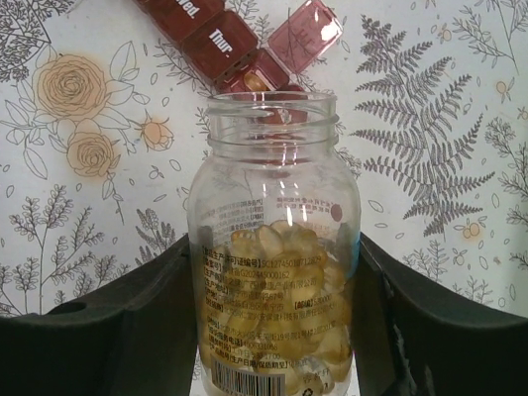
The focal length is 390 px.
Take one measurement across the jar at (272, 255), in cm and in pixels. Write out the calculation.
True span ~ 4.8 cm
Opposite edges: (191, 255), (357, 255)
Span in pixels = 357 - 191 = 166 px
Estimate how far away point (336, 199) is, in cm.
10.6
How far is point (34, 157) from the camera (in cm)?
22.2
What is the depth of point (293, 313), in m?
0.102
